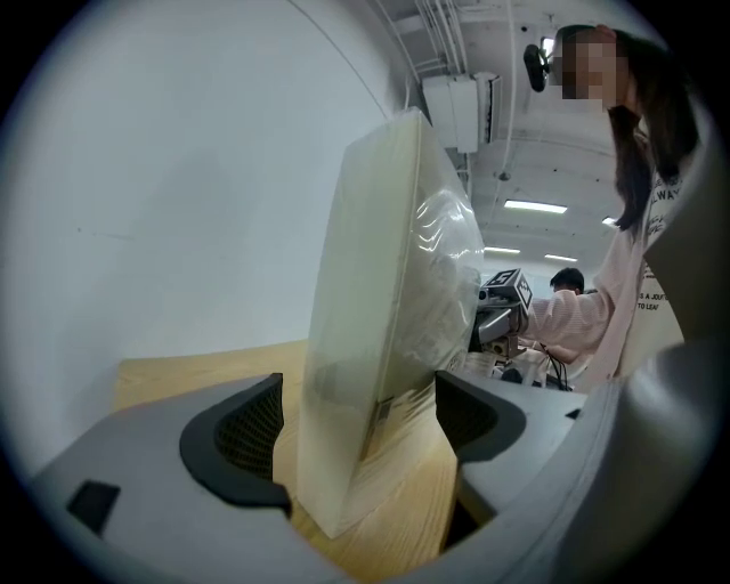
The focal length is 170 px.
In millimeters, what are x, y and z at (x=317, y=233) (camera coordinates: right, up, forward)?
(-171, 212, 594)

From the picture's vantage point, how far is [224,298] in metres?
0.36

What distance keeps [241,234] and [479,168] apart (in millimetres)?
3907

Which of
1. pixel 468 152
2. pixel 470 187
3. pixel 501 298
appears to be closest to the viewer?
pixel 501 298

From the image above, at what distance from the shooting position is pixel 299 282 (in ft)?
1.84

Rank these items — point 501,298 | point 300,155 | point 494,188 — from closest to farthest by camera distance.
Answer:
point 501,298 < point 300,155 < point 494,188

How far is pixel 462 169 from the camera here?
6.640 feet

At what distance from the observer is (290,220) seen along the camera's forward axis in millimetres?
490

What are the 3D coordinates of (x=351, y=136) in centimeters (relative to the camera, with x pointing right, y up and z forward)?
(-6.1, 73.0, 64.5)

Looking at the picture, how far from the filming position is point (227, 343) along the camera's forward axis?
1.215ft

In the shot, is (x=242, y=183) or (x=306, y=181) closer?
(x=242, y=183)

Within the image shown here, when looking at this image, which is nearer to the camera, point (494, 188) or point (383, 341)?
point (383, 341)

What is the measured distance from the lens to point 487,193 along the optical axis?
3.06 meters

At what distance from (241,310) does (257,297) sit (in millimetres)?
58

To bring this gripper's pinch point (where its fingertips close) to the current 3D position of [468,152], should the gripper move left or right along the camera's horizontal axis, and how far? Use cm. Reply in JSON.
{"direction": "right", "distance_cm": 131.5}

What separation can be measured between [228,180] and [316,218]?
0.31 m

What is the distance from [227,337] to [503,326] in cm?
58.9

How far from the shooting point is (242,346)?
1.340ft

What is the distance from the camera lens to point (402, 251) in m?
0.07

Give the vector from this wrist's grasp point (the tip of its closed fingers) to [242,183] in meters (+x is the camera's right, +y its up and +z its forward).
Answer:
(-0.318, 0.329, 0.229)

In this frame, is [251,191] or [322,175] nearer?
[251,191]

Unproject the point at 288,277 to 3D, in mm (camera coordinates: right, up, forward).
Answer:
(-245, 44, 521)

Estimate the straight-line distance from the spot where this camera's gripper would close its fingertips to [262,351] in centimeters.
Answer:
47.1

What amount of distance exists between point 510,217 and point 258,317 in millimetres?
5542

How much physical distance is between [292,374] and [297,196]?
53.1 centimetres

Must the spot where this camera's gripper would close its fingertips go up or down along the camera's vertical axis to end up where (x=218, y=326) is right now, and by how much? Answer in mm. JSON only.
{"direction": "down", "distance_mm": 34}

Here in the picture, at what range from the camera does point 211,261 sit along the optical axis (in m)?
0.32
